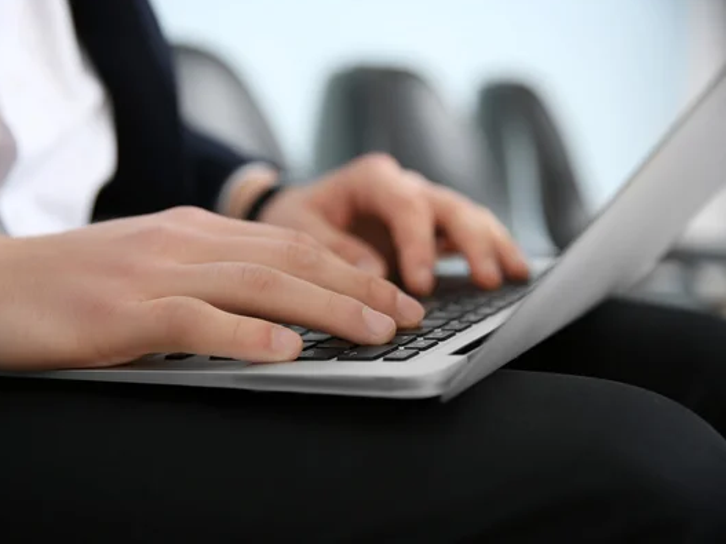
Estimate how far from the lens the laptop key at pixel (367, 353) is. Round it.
Approximately 61 cm.

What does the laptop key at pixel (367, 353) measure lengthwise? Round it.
Best guess, 3 cm.

